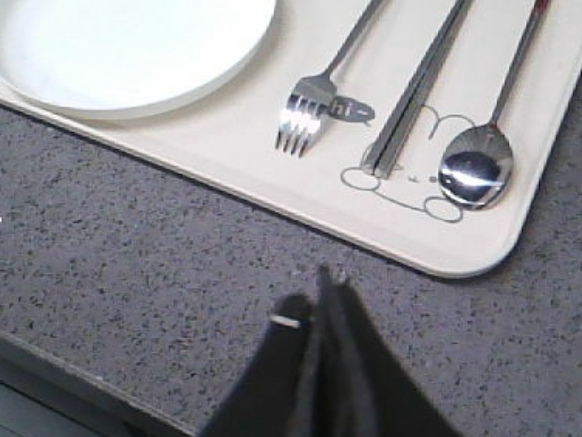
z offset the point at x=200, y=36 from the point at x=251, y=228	3.0 inches
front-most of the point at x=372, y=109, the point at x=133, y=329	the point at x=133, y=329
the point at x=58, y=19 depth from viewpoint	19.1 inches
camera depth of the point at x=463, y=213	15.4 inches
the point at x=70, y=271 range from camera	15.1 inches
